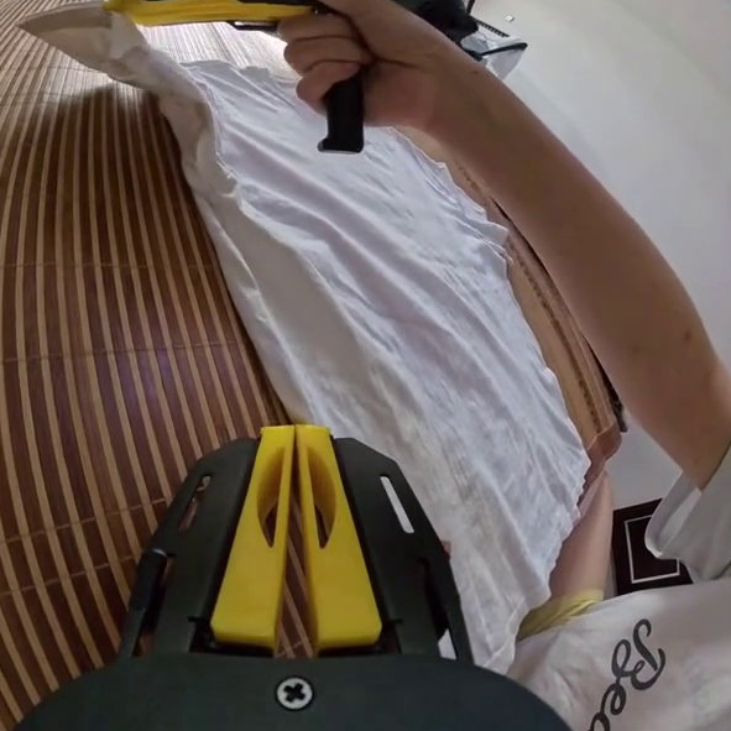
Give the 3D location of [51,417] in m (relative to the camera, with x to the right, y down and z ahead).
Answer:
(-0.187, 0.023, 0.150)

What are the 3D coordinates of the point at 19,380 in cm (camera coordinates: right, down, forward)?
(-20.8, -0.2, 14.3)

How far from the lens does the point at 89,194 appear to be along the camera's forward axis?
0.766 ft

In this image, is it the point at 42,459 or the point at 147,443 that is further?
the point at 147,443

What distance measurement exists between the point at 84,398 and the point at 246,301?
0.161 m

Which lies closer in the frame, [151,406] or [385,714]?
[385,714]

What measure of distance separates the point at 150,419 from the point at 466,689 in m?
0.229

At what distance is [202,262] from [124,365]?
132mm

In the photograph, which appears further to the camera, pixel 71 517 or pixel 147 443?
pixel 147 443

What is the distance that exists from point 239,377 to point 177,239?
0.149 m

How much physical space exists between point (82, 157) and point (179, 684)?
418 mm

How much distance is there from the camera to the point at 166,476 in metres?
0.191

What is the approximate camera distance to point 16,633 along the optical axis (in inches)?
3.15

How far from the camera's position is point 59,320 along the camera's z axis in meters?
0.178

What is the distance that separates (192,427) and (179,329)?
8.2 cm

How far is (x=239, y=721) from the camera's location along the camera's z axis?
3.1cm

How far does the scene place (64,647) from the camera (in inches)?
3.76

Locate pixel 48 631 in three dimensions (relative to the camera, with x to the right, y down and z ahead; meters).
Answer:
(-0.165, 0.137, 0.094)

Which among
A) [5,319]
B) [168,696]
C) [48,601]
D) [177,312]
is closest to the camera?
[168,696]

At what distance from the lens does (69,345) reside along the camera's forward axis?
0.581 ft

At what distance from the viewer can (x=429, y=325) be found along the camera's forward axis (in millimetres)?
505

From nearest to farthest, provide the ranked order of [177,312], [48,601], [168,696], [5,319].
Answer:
[168,696] → [48,601] → [5,319] → [177,312]

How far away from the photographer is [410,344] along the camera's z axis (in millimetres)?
453
